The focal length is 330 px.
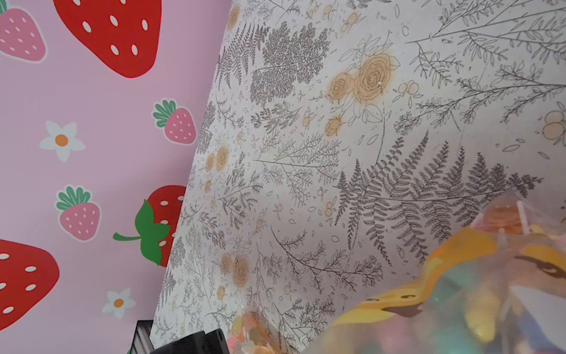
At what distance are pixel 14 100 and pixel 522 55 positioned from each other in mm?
636

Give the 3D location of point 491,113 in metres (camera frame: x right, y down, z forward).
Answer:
(0.142, -0.038, 0.236)

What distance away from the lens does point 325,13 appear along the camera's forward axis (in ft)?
1.32

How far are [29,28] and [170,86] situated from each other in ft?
0.73

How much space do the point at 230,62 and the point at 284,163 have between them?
0.26 meters

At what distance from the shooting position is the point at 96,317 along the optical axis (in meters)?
0.63

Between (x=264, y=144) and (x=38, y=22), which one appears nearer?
(x=264, y=144)

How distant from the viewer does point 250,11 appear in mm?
556

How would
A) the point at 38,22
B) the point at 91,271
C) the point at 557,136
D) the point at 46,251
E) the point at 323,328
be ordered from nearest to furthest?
the point at 557,136, the point at 323,328, the point at 38,22, the point at 46,251, the point at 91,271

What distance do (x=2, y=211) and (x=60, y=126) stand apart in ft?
0.52

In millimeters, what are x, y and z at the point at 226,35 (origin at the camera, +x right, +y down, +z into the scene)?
(-102, -230, 611)

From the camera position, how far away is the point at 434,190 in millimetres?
253

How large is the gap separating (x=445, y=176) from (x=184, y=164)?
541 mm

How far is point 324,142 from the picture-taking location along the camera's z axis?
1.171 ft

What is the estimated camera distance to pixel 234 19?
597 millimetres

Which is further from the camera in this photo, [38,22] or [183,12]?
[183,12]

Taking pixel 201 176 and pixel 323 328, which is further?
pixel 201 176

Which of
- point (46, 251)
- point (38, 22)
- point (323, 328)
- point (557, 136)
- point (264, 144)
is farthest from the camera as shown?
point (46, 251)

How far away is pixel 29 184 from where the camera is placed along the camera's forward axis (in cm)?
53.2

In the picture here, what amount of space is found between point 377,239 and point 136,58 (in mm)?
529

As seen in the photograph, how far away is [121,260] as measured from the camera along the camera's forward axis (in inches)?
25.16

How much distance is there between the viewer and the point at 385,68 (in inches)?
12.48

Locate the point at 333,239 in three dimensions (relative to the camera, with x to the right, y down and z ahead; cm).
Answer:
(4.8, 5.7, 31.8)
